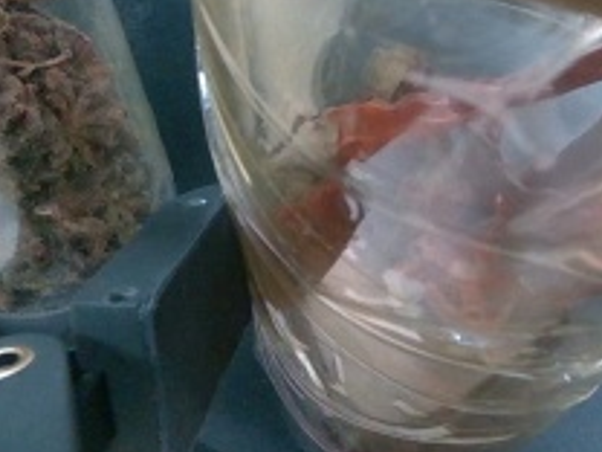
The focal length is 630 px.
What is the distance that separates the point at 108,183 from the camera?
15.7cm

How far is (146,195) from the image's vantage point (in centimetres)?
16.9

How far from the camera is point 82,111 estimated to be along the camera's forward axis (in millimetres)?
146

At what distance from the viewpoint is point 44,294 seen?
168mm

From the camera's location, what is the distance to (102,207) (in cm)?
15.8

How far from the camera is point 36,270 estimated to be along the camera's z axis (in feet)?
0.526

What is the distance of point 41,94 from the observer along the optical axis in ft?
0.453

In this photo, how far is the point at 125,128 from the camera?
158mm

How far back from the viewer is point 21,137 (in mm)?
138
